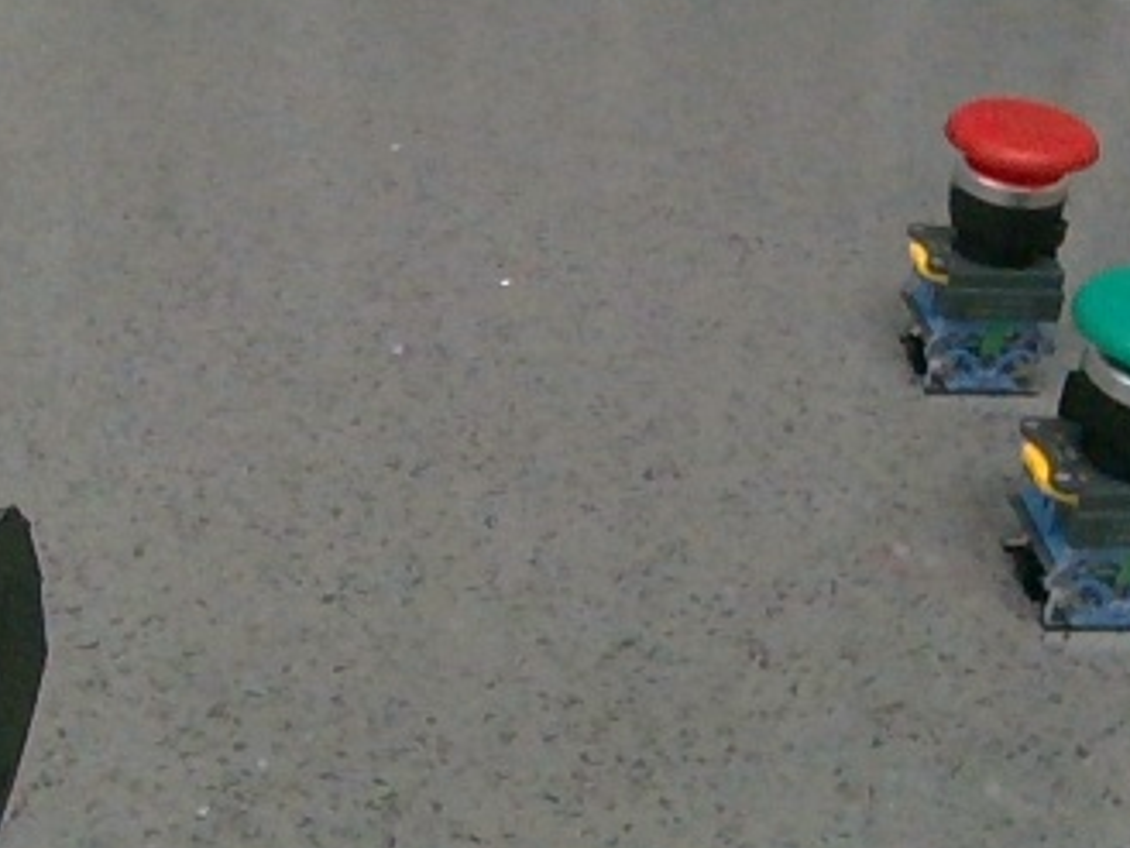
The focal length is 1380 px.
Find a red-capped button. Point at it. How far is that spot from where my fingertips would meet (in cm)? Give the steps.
Where the fingertips would meet: pixel (572, 542), depth ~ 10.2 cm
Red-capped button: pixel (1028, 145), depth ~ 34.7 cm
Forward = object depth - fingertip depth = 34.7 - 10.2 = 24.5 cm
Right of the fingertips ~ 13.7 cm
Down from the fingertips ~ -4.9 cm
Distance = sqrt(forward**2 + right**2 + down**2) = sqrt(24.5**2 + 13.7**2 + (-4.9)**2) = 28.5 cm
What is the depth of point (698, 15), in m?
0.653
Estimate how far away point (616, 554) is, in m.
0.323
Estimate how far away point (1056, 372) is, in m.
0.387
